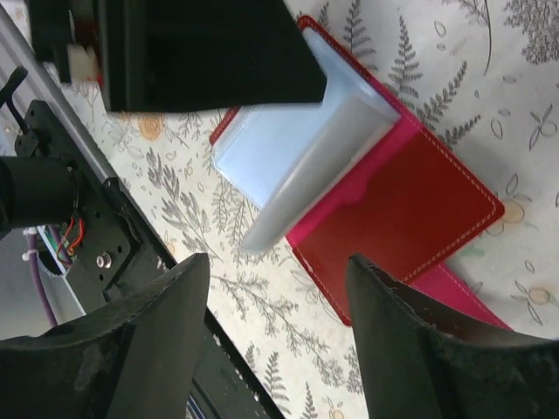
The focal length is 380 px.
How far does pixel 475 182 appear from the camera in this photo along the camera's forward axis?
0.621 feet

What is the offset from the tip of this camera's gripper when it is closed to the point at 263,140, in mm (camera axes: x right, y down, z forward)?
(-8, -59, 66)

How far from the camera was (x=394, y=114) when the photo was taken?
197 mm

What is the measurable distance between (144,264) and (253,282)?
0.369ft

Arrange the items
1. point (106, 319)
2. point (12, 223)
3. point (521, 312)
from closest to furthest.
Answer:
point (106, 319) < point (521, 312) < point (12, 223)

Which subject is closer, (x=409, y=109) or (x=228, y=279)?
(x=409, y=109)

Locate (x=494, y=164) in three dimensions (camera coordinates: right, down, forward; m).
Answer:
(0.107, -0.022, 0.187)

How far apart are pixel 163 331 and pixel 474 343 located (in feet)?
0.219

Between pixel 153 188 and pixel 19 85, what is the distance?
22.6 centimetres

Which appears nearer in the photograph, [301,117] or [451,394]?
[451,394]

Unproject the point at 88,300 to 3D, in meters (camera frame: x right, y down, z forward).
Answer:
(-0.185, 0.089, 0.362)

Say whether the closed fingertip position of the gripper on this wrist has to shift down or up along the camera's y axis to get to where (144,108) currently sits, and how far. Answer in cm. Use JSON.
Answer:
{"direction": "up", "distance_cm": 4.9}

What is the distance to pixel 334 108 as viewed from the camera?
197mm

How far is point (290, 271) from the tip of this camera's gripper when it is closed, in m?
0.105

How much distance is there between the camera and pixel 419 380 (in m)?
0.069

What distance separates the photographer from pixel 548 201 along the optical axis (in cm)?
17.7

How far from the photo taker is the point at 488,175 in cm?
18.9

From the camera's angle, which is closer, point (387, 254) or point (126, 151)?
point (387, 254)

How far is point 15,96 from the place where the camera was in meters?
0.405

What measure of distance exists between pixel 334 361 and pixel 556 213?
0.488 feet

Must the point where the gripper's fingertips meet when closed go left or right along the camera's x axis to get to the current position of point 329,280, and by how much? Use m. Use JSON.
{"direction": "right", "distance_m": 0.032}

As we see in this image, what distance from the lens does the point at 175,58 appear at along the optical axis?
118 millimetres

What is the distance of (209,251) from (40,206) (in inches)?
6.10

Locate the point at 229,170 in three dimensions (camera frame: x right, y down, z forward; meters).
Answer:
(-0.030, -0.023, 0.225)

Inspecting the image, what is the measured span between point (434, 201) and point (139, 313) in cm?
16.2

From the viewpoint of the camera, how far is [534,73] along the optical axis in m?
0.177

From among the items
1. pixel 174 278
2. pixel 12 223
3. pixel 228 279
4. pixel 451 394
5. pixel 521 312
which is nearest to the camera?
pixel 451 394
